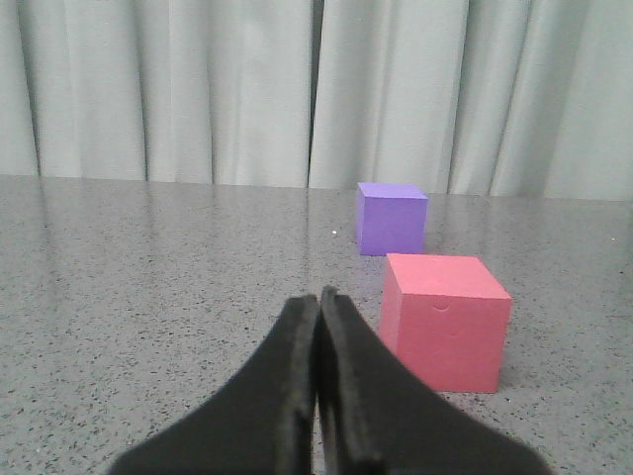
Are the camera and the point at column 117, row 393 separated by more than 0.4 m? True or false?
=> false
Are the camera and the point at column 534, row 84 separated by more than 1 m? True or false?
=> false
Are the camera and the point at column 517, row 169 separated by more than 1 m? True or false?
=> false
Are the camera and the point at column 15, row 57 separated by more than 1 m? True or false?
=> false
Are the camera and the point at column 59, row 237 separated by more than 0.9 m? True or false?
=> false
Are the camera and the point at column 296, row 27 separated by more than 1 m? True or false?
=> false
